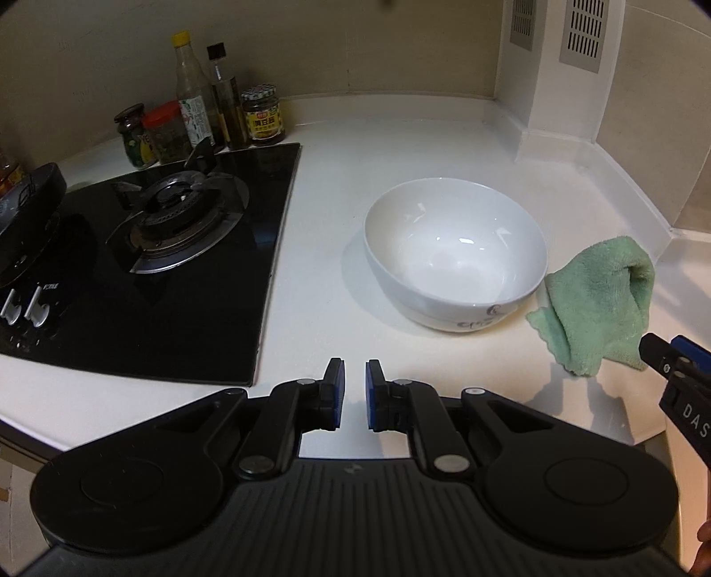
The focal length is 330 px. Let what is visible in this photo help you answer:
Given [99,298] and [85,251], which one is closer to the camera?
[99,298]

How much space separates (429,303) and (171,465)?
0.617 feet

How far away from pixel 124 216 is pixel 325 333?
387 millimetres

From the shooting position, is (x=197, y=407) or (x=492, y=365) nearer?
(x=197, y=407)

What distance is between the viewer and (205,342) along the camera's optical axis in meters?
0.278

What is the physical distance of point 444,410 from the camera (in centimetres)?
8.2

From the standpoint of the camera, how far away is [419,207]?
0.317m

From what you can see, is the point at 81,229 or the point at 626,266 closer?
the point at 626,266

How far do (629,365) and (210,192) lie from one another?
50.9 centimetres

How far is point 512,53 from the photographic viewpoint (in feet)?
1.339

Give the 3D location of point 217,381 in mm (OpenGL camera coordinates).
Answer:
(-116, -76, -255)

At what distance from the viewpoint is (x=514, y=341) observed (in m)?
0.272

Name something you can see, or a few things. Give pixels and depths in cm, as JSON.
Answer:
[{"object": "black gas hob", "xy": [177, 213], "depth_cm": 34.3}, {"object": "white counter", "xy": [337, 145], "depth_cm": 50.1}, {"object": "white bowl", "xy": [453, 256], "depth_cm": 32.6}]

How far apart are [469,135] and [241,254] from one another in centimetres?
44.1

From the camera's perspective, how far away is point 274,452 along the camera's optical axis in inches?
2.49

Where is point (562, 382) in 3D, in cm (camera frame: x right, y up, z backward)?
(17.9, -8.0, -24.3)

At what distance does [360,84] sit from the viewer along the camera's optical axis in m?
0.517

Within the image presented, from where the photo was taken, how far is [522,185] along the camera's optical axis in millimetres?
426
